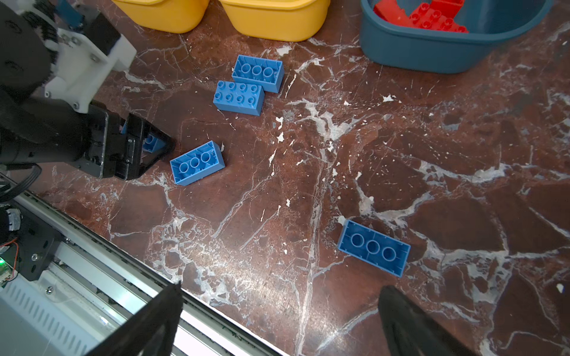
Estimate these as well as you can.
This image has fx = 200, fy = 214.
How far does the TCP still need to travel forward to reach the level of the yellow rounded plastic tub at (282, 20)? (in cm) Reply in plain English. I'd say 24.4 centimetres.
how far should the hand go to the side and up or down to be in front of the blue lego at (262, 72)
(in cm) Reply in plain English. Just 1.7 centimetres left and 8.6 centimetres up.
Is the blue rectangular plastic brick at (363, 242) rightward of where the gripper currently is? Write 1 for yes and 0 for no. 1
The yellow rounded plastic tub at (282, 20) — how much sideways and how much up or down to line up? (in cm) Reply in plain English. Slide 1.0 centimetres right and 14.1 centimetres up.
Forward distance along the tool axis, fingertips to the blue rectangular plastic brick at (363, 242)? (in cm) Reply in plain English. Approximately 9.8 centimetres.
Is the blue lego at (262, 72) beyond where the jaws end up after a 10 centimetres advance along their pointing direction? Write 1 for yes and 0 for no. 1
